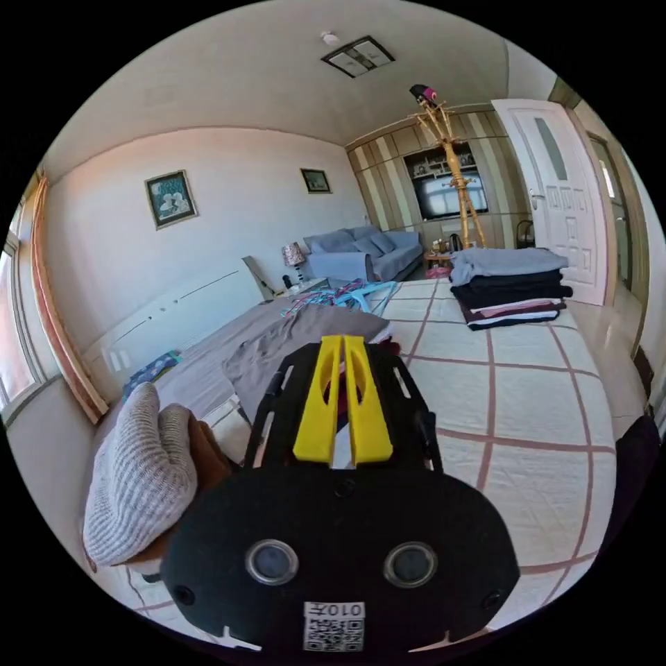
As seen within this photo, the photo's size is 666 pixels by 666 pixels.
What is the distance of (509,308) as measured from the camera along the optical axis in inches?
17.80

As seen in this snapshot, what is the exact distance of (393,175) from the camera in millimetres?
3210

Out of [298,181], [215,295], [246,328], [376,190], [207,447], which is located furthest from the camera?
[376,190]

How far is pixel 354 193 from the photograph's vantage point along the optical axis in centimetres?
363.6

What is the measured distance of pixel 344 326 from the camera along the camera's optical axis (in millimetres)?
439

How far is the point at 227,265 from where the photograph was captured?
6.582 feet

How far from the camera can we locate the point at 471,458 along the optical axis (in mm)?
242

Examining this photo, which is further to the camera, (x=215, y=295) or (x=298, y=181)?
(x=298, y=181)

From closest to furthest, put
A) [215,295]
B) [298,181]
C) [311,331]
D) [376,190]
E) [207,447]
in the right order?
[207,447] < [311,331] < [215,295] < [298,181] < [376,190]

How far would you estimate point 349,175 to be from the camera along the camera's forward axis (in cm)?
348.3

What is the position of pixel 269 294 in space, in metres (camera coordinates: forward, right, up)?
(2.347, -0.851, 0.562)

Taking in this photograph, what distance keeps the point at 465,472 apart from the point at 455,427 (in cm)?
9.2

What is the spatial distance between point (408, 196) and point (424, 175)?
0.600 metres

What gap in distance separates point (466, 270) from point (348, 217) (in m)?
3.791

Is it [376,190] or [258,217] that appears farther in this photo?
[376,190]

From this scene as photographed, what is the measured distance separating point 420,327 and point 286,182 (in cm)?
322.2

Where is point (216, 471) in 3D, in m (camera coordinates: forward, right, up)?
(0.243, -0.201, -0.221)

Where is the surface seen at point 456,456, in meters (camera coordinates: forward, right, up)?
(0.258, 0.203, -0.200)

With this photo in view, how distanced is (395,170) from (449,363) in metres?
4.636

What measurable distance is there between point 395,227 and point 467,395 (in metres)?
4.559

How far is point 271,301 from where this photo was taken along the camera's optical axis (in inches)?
81.16

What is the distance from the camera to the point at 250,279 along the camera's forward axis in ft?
7.198
